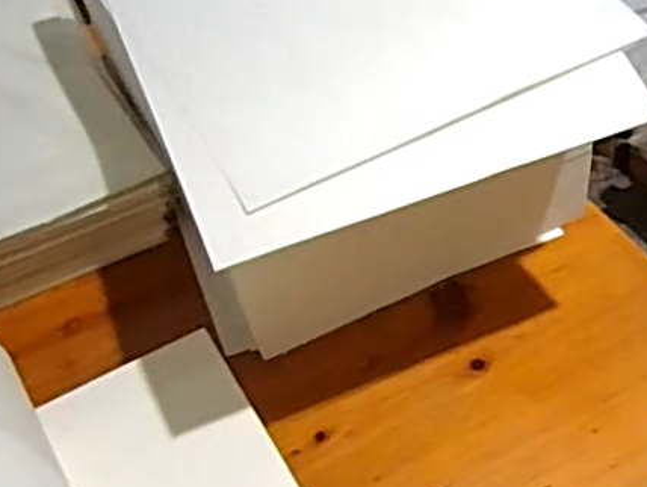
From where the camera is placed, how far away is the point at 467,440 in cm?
52.0

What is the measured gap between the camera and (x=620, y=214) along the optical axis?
162.9cm

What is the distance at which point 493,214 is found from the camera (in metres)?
0.60

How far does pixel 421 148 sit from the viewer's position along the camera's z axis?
0.47 metres

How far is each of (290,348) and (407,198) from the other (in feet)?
0.58

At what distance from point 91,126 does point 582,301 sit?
388 millimetres

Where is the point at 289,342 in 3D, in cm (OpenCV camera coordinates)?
(-2.2, 6.8, 58.4)

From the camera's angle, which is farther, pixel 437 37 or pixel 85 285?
pixel 85 285

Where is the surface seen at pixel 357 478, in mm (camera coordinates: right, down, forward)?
(21, 143, 510)

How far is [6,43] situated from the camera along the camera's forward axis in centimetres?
76.3

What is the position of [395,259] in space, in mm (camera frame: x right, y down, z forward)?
(51, 12, 597)

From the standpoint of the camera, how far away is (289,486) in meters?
0.48

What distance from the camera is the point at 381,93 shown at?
501 millimetres

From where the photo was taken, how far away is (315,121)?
1.598 ft

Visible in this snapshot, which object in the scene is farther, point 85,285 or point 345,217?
point 85,285

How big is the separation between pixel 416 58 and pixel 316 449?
0.25 m

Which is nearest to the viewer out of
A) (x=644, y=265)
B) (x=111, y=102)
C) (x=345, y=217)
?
(x=345, y=217)

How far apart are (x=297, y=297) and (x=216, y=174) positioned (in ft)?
0.49

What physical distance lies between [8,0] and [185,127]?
0.41m

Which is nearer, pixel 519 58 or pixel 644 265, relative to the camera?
pixel 519 58

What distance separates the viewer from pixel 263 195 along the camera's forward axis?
1.462 ft

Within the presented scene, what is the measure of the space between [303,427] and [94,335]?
174mm

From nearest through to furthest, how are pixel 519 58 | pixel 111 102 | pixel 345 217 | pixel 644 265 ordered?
pixel 345 217
pixel 519 58
pixel 644 265
pixel 111 102
